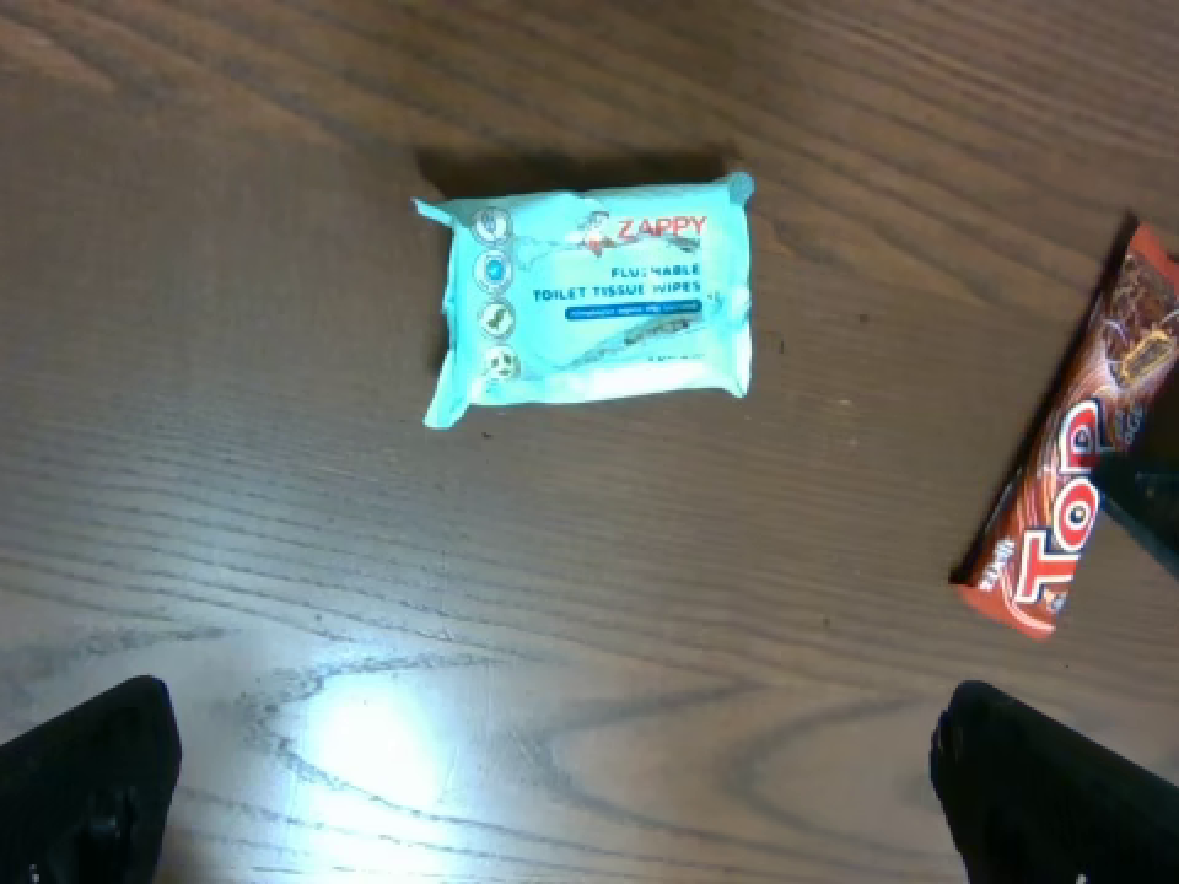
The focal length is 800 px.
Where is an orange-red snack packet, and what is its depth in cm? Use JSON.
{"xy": [1153, 293], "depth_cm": 35.5}
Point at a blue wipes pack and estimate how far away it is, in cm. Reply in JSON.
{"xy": [598, 305], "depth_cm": 27.5}
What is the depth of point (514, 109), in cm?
28.8
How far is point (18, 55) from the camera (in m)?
0.253
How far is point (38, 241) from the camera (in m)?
0.263
